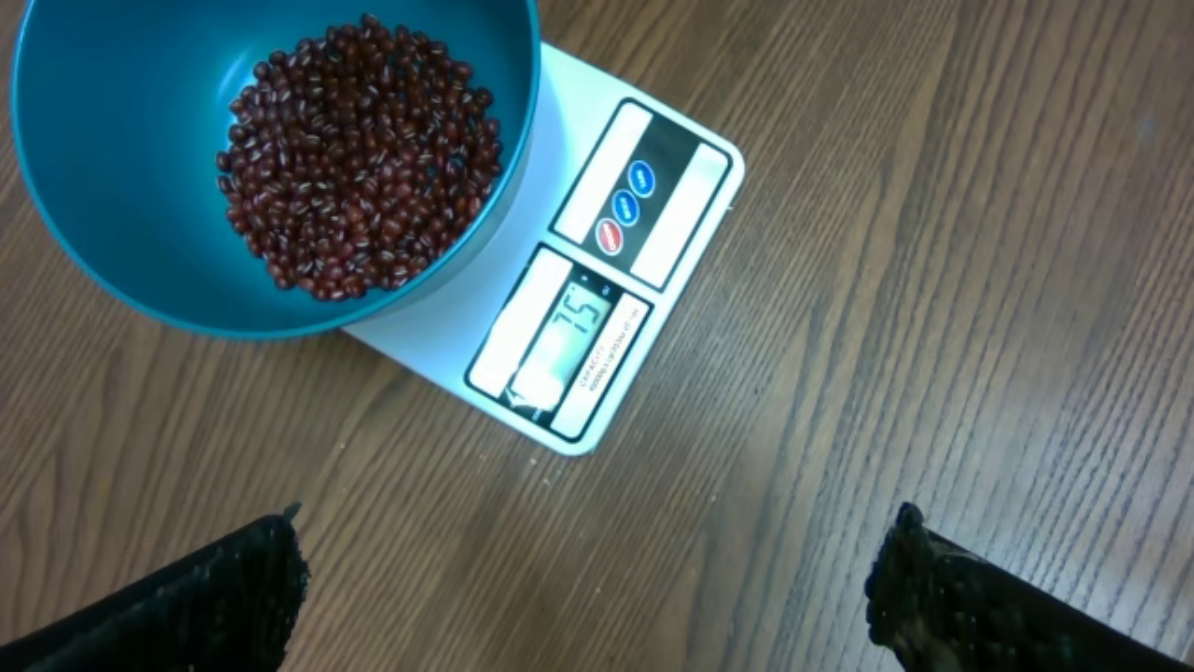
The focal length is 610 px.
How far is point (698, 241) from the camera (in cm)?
26.0
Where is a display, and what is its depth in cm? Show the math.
Position in the image: (579, 314)
Opposite edges: (528, 406), (590, 291)
Span in the image = sqrt((590 - 528)**2 + (406 - 291)**2) = 131 px
Actual span ~ 5.5 cm
Depth = focal length * actual span / span in the image = 610 * 5.5 / 131 = 25.6 cm
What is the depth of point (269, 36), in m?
0.249
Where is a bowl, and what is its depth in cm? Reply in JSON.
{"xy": [131, 66], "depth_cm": 21.7}
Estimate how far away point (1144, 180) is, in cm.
26.7
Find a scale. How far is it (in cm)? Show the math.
Position in the image: (528, 335)
Opposite edges: (465, 398), (641, 93)
Span in the image = sqrt((641 - 465)**2 + (398 - 93)**2) = 352 px
Actual span ~ 15.1 cm
Depth = focal length * actual span / span in the image = 610 * 15.1 / 352 = 26.2 cm
